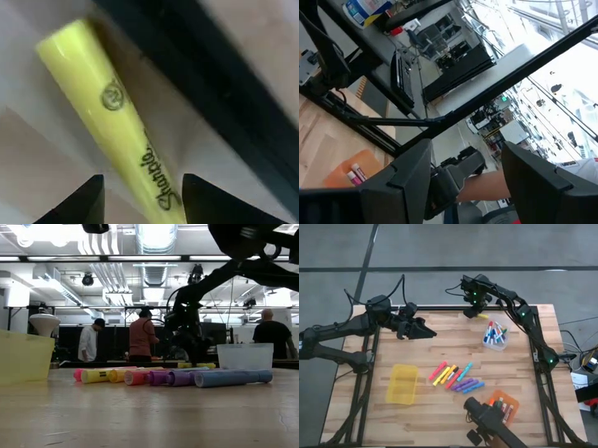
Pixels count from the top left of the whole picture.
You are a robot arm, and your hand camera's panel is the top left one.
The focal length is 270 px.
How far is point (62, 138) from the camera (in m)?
0.110
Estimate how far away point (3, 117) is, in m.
0.106
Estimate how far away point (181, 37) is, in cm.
7.9
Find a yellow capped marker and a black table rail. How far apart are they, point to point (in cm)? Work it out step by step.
Yellow capped marker: at (124, 137), depth ≈ 9.3 cm
Black table rail: at (223, 112), depth ≈ 9.0 cm
Offset in the image plane ≈ 3.4 cm
Depth offset = 9.3 - 9.0 = 0.3 cm
Straight-line distance = √(offset in the image plane² + depth offset²) = √(3.4² + 0.3²) = 3.4 cm
